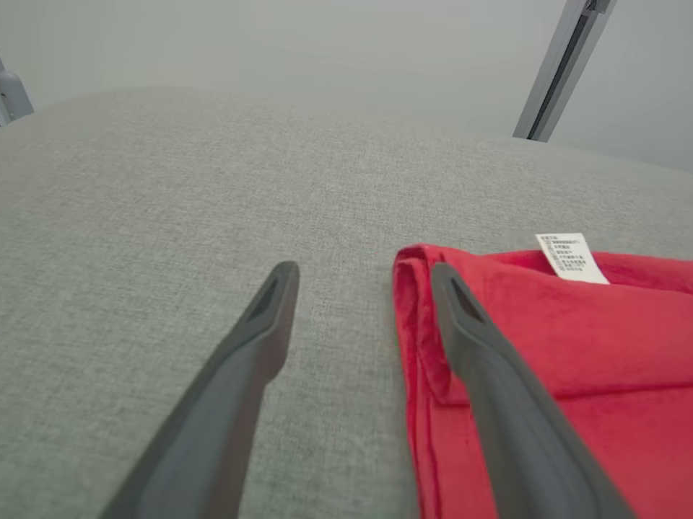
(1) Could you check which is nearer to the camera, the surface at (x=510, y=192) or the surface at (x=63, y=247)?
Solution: the surface at (x=63, y=247)
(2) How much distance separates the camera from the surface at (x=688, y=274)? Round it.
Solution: approx. 17 cm
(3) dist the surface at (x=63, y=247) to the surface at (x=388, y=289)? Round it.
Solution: approx. 16 cm
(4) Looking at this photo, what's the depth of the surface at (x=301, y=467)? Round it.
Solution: approx. 12 cm
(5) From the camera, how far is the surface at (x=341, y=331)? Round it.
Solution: approx. 15 cm
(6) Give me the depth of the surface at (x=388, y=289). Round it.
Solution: approx. 17 cm
